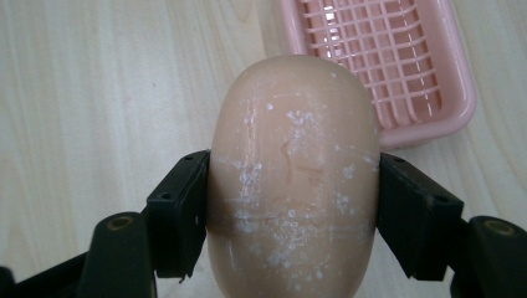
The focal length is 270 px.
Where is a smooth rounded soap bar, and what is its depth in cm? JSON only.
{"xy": [293, 170], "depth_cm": 7.4}
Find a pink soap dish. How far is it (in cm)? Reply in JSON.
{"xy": [392, 40], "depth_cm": 15.6}
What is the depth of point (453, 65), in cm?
13.6
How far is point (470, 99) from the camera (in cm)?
13.2
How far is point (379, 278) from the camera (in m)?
0.156
